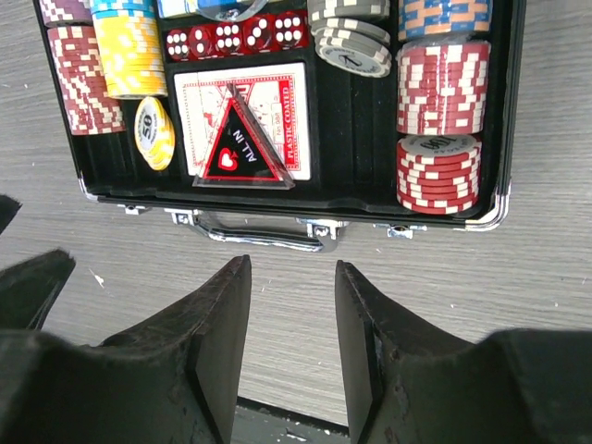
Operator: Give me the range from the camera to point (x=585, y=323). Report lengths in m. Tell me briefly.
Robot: Somewhere near 0.222 m.
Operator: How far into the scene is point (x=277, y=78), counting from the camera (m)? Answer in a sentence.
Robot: The camera is 0.223 m from point (x=277, y=78).
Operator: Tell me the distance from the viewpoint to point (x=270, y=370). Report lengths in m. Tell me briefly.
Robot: About 0.338 m.
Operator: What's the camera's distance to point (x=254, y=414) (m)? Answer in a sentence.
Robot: It's roughly 0.364 m from the lens.
